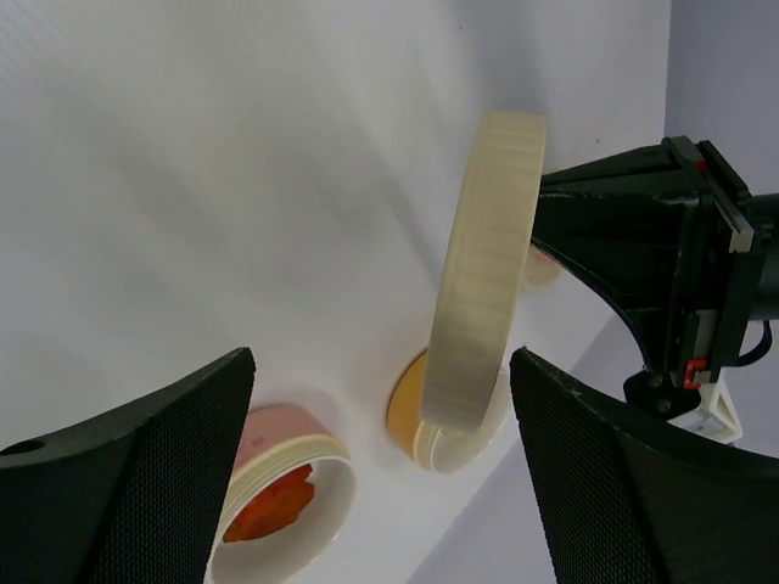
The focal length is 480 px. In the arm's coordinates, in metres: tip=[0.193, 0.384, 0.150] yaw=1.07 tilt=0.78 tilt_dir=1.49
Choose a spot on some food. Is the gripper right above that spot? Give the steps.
Food: pixel (275, 505)
Spot straight below the gripper: (195, 223)
Offset right in the picture: about -0.001 m
Offset up in the picture: about -0.189 m
Picture right, in the arm's axes = (cos(yaw), sin(yaw)) = (cos(1.07), sin(1.07)) = (0.480, 0.877)
Picture up, in the arm's axes = (-sin(yaw), cos(yaw)) = (-0.877, 0.480)
Move = offset right * picture right + offset up * picture up = -0.001 * (0.480, 0.877) + (-0.189) * (-0.877, 0.480) = (0.165, -0.092) m
Target = tip + move = (0.193, 0.384) + (0.165, -0.092) = (0.358, 0.292) m
Distance to move = sqrt(0.165^2 + (-0.092)^2) = 0.189 m
Lined up (within 0.02 m)? 0.189 >= 0.02, so no
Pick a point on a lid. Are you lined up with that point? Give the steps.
Lid: pixel (487, 269)
Spot straight below the gripper: (195, 223)
Offset right in the picture: about 0.032 m
Offset up in the picture: about 0.028 m (measured parallel to the ground, though from here the point appears below the landing spot)
Picture right, in the arm's axes = (cos(yaw), sin(yaw)) = (cos(1.07), sin(1.07)) = (0.480, 0.877)
Picture up, in the arm's axes = (-sin(yaw), cos(yaw)) = (-0.877, 0.480)
Move = offset right * picture right + offset up * picture up = 0.032 * (0.480, 0.877) + 0.028 * (-0.877, 0.480) = (-0.009, 0.042) m
Target = tip + move = (0.193, 0.384) + (-0.009, 0.042) = (0.184, 0.426) m
Distance to move = sqrt((-0.009)^2 + 0.042^2) = 0.043 m
Lined up (within 0.02 m)? 0.043 >= 0.02, so no
